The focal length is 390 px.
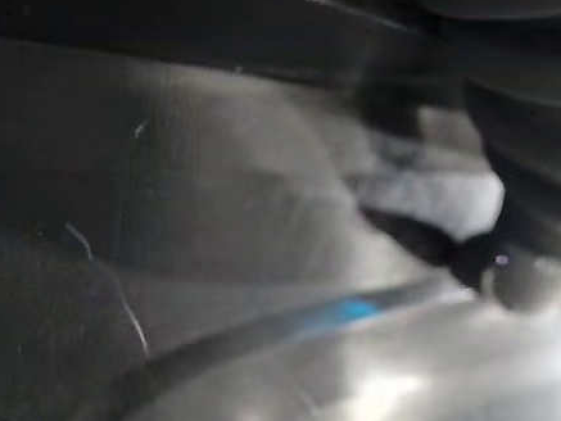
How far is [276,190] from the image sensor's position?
0.103 meters

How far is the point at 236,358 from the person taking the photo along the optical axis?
0.098 metres

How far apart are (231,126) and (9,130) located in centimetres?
4.1

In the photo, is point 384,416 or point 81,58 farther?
point 384,416

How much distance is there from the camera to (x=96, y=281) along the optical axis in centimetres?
8.9

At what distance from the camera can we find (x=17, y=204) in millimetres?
82

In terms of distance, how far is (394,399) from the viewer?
0.111 meters

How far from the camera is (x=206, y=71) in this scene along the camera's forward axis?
91 mm

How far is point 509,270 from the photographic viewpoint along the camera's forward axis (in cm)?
9.6

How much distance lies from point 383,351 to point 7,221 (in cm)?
9.5

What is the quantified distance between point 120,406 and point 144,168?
5.4 centimetres

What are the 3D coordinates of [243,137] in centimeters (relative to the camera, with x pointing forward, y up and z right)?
(9.8, 1.7, -0.8)

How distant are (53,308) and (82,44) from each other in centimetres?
5.2

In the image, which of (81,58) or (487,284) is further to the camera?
(487,284)

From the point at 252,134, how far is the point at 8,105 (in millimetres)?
46

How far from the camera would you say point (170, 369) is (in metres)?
0.094

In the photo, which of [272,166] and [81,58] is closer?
[81,58]

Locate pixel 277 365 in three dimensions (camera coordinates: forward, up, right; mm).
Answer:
(101, -41, -1)

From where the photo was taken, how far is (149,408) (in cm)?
9.2

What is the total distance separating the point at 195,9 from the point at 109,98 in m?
0.026

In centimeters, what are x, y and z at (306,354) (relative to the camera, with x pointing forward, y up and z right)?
(10.4, -4.0, 0.7)
